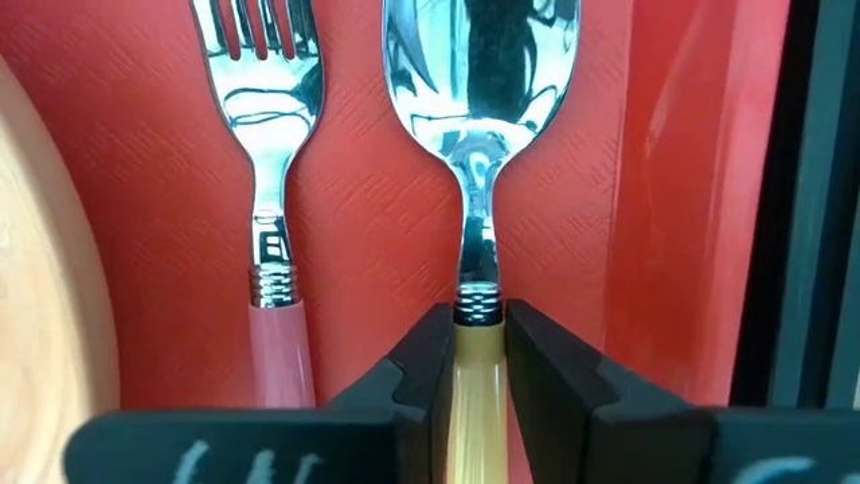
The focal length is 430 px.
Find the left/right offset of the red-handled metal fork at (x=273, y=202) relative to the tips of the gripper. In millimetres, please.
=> 50 mm to the left
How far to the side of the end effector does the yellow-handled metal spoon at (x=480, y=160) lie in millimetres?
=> 1 mm to the right
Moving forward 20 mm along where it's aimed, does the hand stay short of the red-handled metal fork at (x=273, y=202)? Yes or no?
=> no
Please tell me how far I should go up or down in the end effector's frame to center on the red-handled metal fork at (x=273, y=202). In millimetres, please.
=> 28 mm up
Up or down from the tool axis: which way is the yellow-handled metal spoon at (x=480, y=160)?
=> up
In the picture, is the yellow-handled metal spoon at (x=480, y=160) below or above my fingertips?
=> above
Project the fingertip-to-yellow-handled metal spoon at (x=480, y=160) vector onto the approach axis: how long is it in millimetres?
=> roughly 6 mm
